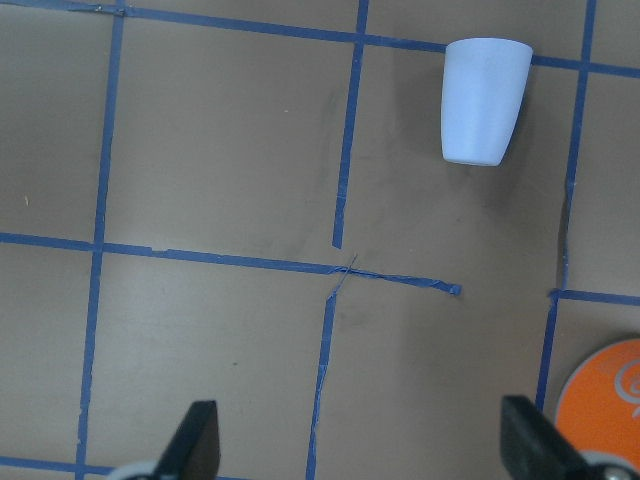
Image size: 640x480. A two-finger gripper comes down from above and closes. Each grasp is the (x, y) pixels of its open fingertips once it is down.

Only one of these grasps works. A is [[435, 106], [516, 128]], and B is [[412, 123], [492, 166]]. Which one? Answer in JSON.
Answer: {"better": "A", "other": "off_balance"}

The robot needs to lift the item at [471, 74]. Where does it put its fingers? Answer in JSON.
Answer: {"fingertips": [[433, 102], [524, 114]]}

